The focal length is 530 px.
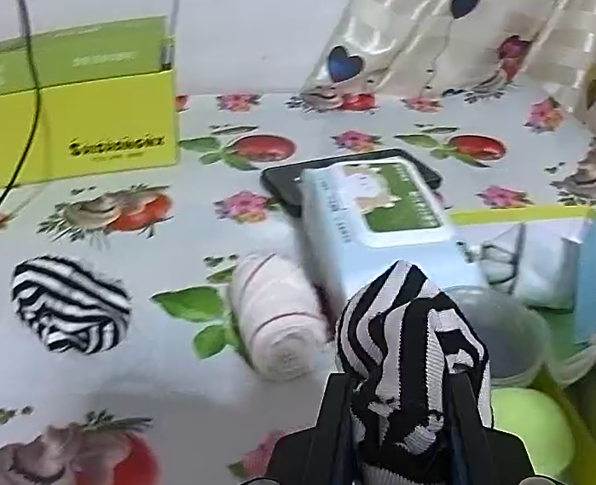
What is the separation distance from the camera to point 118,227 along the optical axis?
41.3 cm

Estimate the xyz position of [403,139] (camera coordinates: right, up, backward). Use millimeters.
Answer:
(118, 117, -579)

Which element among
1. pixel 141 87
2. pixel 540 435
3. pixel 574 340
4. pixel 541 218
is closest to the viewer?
pixel 540 435

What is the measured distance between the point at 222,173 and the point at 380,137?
192 mm

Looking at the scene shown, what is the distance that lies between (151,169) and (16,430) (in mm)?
300

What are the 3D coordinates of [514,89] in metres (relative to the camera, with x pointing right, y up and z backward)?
(0.280, 0.206, -0.630)

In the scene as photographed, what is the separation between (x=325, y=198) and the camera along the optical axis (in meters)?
0.34

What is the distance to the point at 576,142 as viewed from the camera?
0.52 m

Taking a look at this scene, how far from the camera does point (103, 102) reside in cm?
45.0

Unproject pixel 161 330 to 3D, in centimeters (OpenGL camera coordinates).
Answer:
(-8.8, -5.5, -32.2)

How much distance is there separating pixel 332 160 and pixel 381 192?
6.92 inches

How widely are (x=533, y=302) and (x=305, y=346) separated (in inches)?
6.00

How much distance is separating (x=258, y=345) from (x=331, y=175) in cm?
13.8

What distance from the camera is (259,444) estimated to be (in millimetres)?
257

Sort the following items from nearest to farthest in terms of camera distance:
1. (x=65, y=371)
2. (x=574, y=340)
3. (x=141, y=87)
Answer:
1. (x=574, y=340)
2. (x=65, y=371)
3. (x=141, y=87)

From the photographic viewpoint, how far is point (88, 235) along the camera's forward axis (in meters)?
0.40

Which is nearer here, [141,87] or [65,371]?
[65,371]

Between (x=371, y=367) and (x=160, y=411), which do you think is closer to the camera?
(x=371, y=367)

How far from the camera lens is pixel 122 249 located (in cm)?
38.9

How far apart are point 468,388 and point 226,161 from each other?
44.1cm

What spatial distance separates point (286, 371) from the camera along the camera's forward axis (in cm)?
28.7

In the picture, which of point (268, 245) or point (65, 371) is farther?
point (268, 245)

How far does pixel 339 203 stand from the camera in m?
0.33
